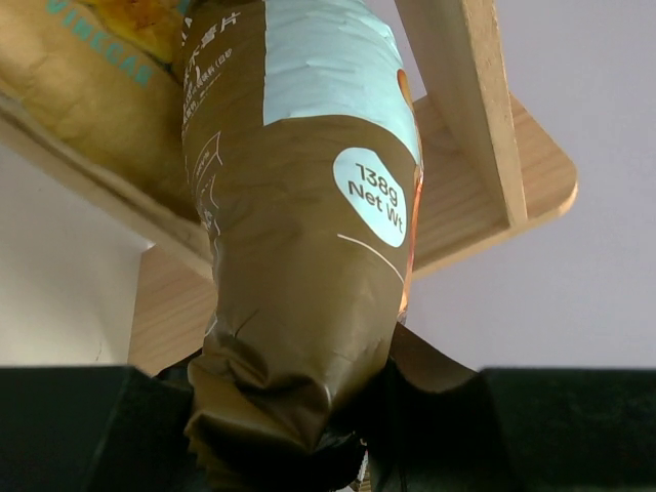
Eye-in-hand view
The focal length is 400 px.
Input: Give me the difference in range between the spot at pixel [470, 318] and the spot at pixel [498, 175], the first being farther. Measure in m. Just the number.
Output: 0.275
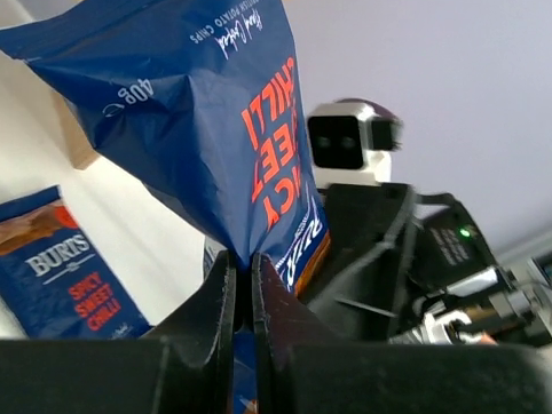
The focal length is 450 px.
Input: Give me the difference in range between the spot at pixel [538, 189] and the spot at pixel [167, 54], the first being farther. Measure in m. Just the number.
Output: 0.621
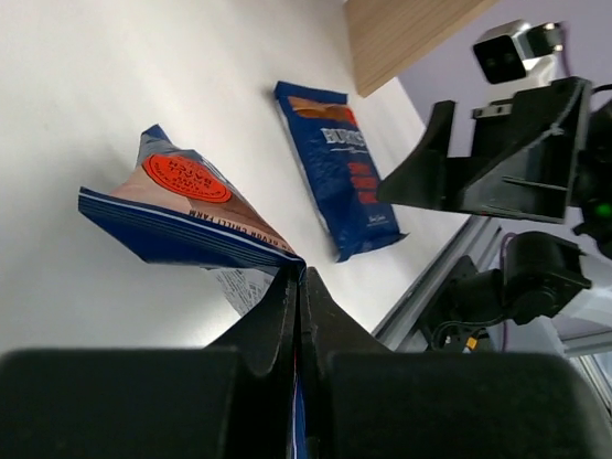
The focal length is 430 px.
Input: Give me the difference in range between the spot at pixel [487, 192] and the spot at pixel [256, 254], the first being farther. Measure in m. Just the number.
Output: 0.147
